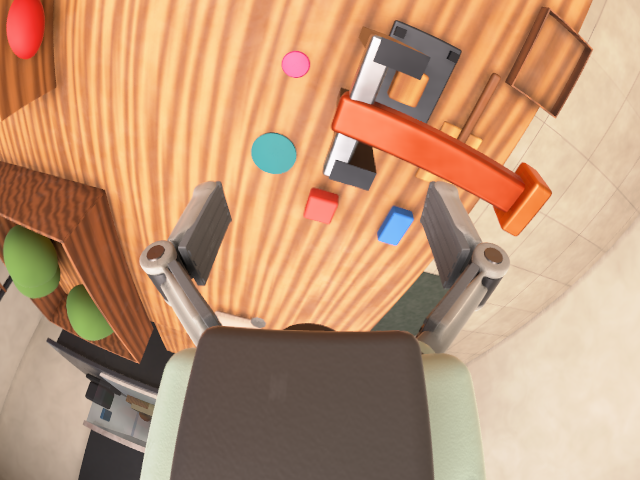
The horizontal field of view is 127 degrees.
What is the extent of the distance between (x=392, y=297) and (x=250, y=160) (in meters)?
0.56

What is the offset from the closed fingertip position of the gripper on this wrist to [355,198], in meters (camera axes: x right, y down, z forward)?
(0.072, -0.067, 0.460)

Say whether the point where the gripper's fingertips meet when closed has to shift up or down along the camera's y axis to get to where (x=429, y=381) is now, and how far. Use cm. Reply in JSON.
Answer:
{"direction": "down", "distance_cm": 4.8}

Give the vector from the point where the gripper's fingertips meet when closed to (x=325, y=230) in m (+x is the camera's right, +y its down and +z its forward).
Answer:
(0.010, -0.002, 0.531)

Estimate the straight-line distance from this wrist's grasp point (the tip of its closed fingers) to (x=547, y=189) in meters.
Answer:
0.20

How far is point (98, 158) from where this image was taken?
551 mm

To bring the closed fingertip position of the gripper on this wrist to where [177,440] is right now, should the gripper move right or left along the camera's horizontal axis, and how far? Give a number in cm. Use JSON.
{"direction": "left", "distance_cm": 2.0}

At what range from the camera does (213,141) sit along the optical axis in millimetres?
521

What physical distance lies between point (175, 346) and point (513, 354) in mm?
3269

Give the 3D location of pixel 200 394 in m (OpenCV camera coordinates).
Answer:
(-0.015, 0.019, 0.030)

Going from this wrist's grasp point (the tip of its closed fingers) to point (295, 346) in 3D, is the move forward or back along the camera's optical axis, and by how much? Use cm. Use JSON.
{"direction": "back", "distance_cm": 10.0}

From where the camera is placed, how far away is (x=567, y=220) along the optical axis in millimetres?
1531

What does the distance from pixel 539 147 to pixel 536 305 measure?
183.3 cm

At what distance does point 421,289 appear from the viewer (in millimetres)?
2142

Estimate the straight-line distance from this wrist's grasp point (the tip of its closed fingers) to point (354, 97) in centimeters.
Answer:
11.3

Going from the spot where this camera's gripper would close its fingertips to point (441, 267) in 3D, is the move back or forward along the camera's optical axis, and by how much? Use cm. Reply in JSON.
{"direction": "back", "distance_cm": 2.3}

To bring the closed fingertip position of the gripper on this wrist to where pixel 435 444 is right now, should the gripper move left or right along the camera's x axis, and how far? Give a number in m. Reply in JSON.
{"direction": "right", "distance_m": 0.019}

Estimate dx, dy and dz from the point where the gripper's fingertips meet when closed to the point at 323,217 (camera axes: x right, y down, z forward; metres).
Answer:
(0.005, -0.027, 0.454)

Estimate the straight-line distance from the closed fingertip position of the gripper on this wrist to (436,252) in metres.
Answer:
0.06

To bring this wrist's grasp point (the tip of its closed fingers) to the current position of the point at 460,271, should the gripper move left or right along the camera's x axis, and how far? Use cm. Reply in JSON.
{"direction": "right", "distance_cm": 5.5}
